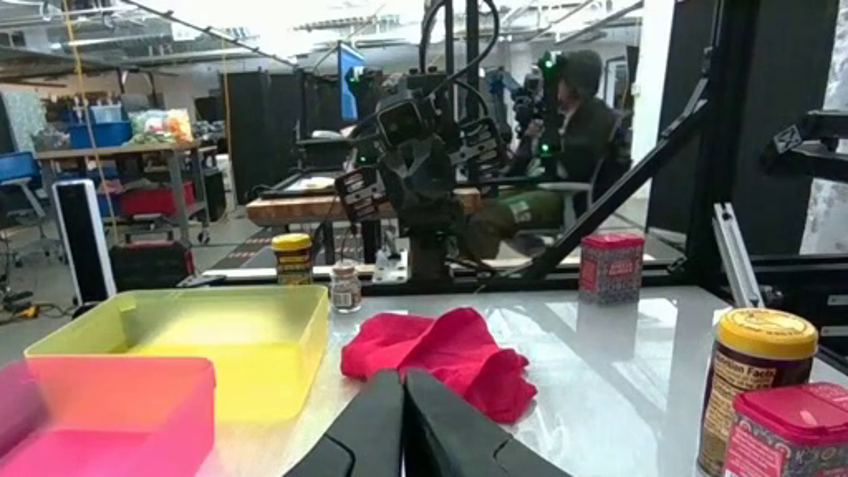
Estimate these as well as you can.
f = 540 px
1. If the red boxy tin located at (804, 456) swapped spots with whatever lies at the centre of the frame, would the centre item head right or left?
right
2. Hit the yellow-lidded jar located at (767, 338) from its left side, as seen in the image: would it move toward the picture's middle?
no
